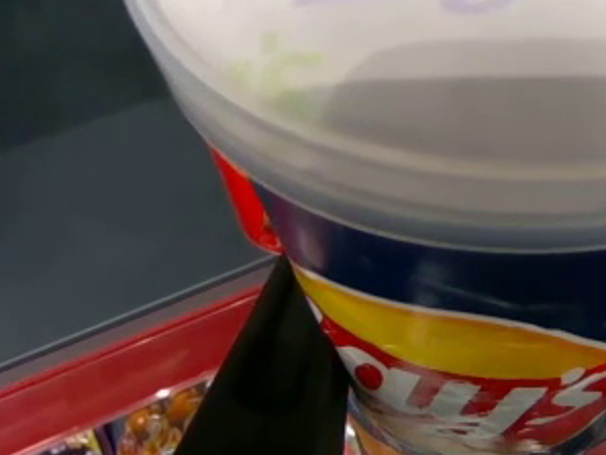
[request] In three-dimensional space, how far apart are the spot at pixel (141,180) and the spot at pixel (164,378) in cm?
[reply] approximately 11.0 centimeters
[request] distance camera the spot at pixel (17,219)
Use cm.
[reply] approximately 38.4 centimeters
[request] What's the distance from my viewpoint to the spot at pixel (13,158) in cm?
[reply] approximately 41.2 centimeters
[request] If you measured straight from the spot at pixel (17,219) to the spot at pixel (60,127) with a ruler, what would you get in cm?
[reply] approximately 6.6 centimeters
